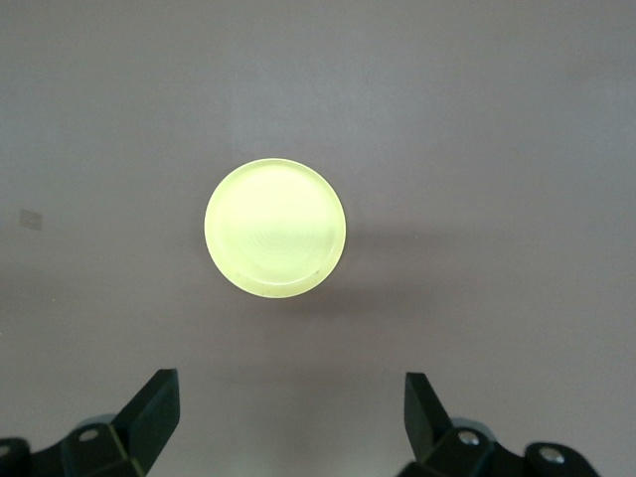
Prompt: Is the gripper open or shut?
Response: Open

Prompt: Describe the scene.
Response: A round, pale yellow-green plate sits alone on a smooth grey surface. Two black gripper fingers reach in from the bottom corners, spread apart and holding nothing.

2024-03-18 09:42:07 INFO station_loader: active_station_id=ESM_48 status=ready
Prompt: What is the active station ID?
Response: The active station ID is ESM_48.

Prompt: State whether the yellow plate seen at column 275, row 228 appears left or right of the gripper. Reply in plain English.
Response: The lateral correction needed for the yellow plate seen at column 275, row 228 is to the left.

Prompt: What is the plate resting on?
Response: The plate is on a plain grey surface.

Prompt: Gripper vs the yellow plate seen at column 275, row 228 in the camera picture: move up or move down to point straight at it? Reply in plain English.
Response: To aim directly at the yellow plate seen at column 275, row 228, the end effector must shift, in its own camera frame, up.

